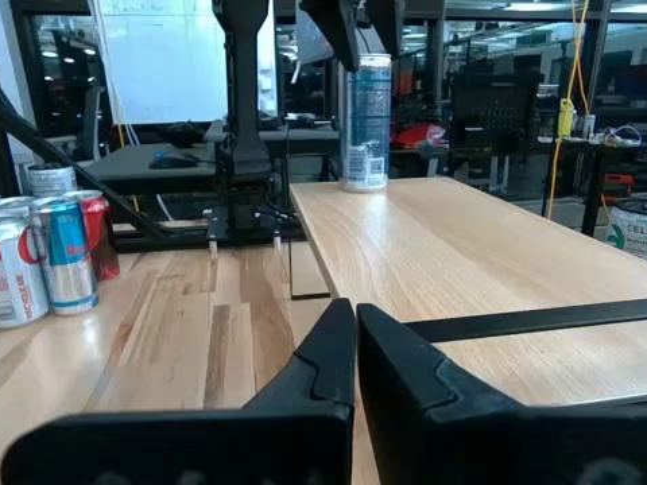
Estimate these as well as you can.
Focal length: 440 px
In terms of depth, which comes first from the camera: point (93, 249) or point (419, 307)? point (419, 307)
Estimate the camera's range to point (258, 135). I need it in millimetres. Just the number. 698
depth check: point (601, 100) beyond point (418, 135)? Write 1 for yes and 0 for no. 1
